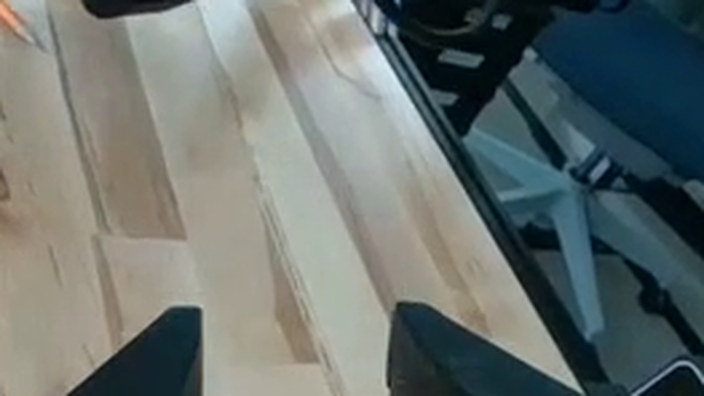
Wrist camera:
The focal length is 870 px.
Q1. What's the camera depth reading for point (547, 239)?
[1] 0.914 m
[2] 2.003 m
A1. 2

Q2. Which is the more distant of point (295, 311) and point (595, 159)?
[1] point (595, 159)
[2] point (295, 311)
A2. 1

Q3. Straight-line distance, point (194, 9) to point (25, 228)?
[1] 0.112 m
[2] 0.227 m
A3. 2

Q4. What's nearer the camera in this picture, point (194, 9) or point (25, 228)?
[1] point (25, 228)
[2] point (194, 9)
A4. 1

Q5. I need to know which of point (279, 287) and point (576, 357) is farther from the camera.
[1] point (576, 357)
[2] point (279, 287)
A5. 1

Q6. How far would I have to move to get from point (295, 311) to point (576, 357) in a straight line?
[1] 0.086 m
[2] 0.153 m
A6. 2

